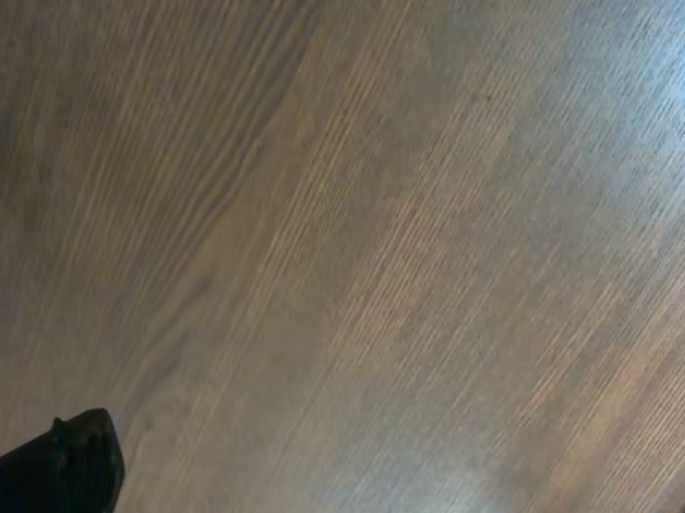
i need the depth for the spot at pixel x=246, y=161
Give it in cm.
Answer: 28.4 centimeters
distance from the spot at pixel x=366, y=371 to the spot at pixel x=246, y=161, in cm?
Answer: 12.7 centimeters
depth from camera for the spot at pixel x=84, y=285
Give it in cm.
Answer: 31.5 centimeters
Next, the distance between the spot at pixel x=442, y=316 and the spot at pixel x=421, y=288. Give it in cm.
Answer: 1.9 centimeters
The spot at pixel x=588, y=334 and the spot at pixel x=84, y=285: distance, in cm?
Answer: 26.0 centimeters
